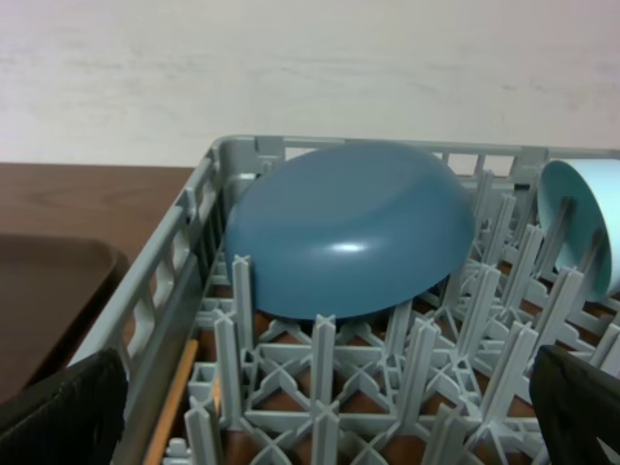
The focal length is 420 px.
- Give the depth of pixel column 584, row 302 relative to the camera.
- 34.0cm
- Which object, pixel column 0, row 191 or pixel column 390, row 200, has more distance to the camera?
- pixel column 0, row 191
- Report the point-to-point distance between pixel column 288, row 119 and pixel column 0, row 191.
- 37.8cm
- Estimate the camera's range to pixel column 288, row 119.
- 57.7cm
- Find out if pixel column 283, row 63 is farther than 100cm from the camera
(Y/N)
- N
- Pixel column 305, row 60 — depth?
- 53.7cm
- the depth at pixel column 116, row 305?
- 21.5cm
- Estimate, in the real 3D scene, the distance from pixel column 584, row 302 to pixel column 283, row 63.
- 42.9cm
